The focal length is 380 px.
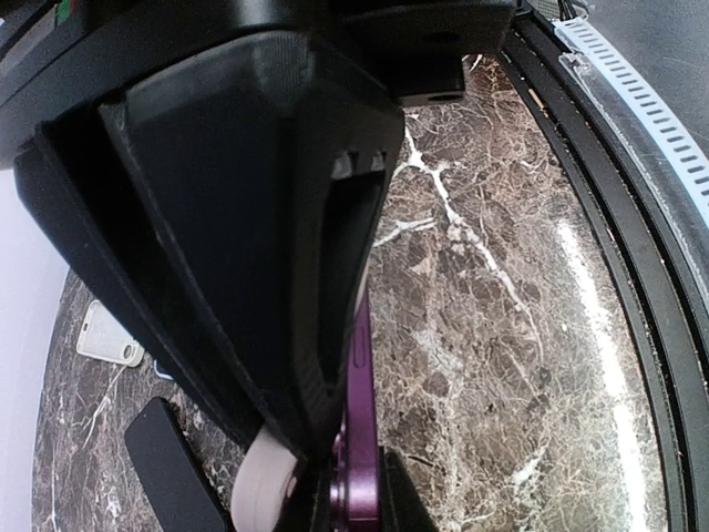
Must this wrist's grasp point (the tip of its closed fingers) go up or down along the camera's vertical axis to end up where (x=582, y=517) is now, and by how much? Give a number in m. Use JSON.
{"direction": "down", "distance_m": 0.085}

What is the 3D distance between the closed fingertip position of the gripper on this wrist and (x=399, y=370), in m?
0.152

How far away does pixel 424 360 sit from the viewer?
23.7 cm

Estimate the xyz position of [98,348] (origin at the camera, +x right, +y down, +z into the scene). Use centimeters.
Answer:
(-30.2, 9.9, 38.9)

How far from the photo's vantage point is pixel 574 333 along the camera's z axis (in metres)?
0.202

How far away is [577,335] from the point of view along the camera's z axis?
0.200 metres

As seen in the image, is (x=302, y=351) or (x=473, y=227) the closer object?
(x=302, y=351)

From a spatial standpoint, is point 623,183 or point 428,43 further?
point 623,183

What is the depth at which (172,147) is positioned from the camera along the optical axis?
36 millimetres

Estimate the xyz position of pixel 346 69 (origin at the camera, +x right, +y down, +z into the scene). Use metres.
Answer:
(0.000, -0.026, 0.045)

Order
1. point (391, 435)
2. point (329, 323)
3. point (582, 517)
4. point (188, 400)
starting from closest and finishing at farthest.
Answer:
point (329, 323), point (582, 517), point (391, 435), point (188, 400)

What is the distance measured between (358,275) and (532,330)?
0.180 meters

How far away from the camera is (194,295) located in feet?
0.160

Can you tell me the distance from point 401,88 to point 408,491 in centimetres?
8.2

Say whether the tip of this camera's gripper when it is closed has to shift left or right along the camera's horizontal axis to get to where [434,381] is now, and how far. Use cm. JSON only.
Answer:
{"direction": "right", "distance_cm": 5.4}

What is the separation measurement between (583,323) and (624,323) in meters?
0.028

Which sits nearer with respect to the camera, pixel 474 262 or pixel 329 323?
pixel 329 323

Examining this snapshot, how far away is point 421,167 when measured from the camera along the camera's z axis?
0.308m

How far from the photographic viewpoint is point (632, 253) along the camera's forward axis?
0.664ft

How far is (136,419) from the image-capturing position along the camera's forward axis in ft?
1.000

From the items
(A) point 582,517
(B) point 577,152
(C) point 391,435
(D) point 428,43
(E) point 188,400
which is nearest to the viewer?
(D) point 428,43

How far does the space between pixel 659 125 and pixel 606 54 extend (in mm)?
106

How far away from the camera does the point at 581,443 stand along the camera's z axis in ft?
0.563

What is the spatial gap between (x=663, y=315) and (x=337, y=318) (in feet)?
0.731

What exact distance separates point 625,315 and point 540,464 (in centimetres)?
10.5

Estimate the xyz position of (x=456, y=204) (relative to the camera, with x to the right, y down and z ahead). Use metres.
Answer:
(0.085, -0.048, 0.278)

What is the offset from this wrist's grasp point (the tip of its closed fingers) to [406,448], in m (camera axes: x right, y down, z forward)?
(0.035, 0.058, 0.123)
